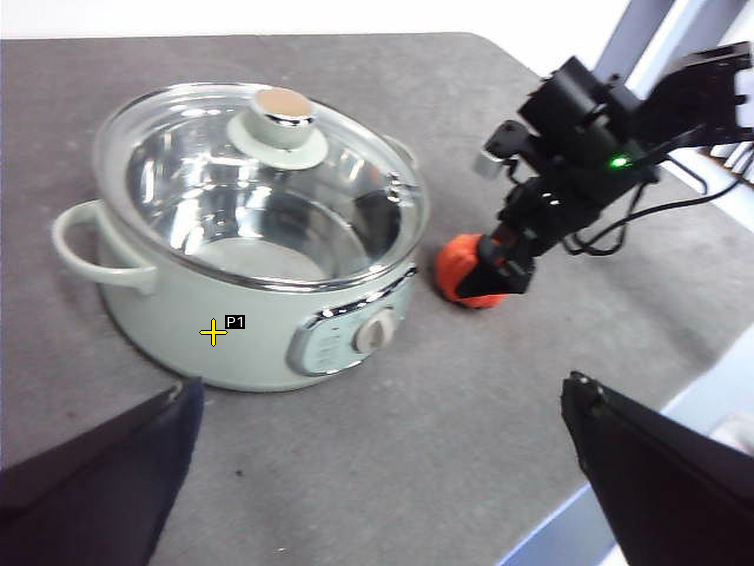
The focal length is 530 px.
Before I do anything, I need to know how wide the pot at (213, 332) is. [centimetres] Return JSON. {"estimate_cm": 24.4}
